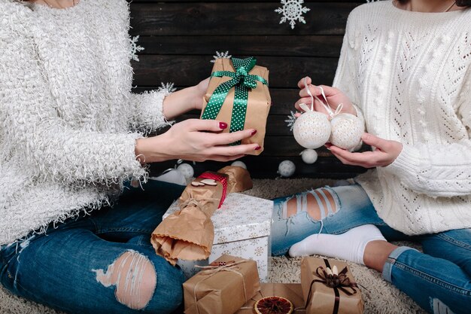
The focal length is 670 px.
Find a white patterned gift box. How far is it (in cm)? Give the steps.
Location: (238, 232)
Edges: (177, 263), (271, 217)
Span in pixels = √((271 - 177)² + (263 - 217)²) = 105 px
True span ≈ 23.3 cm
Distance = focal length × true span / span in pixels = 670 × 23.3 / 105 = 148.7 cm
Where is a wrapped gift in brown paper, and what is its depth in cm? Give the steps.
Location: (197, 215)
Edges: (164, 257), (235, 166)
Span in pixels = √((235 - 164)² + (257 - 166)²) = 115 px
True span ≈ 24.0 cm
Distance = focal length × true span / span in pixels = 670 × 24.0 / 115 = 139.8 cm
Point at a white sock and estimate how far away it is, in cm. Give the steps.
Location: (338, 244)
Edges: (290, 251), (384, 237)
Span in pixels = √((384 - 290)² + (251 - 237)²) = 95 px
True span ≈ 24.1 cm
Distance = focal length × true span / span in pixels = 670 × 24.1 / 95 = 170.0 cm
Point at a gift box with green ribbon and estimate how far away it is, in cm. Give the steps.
Location: (239, 97)
Edges: (228, 59), (255, 154)
Span in pixels = √((255 - 228)² + (154 - 59)²) = 99 px
True span ≈ 21.3 cm
Distance = focal length × true span / span in pixels = 670 × 21.3 / 99 = 144.2 cm
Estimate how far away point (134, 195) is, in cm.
172.5
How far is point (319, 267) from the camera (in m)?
1.370
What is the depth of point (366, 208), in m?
1.741
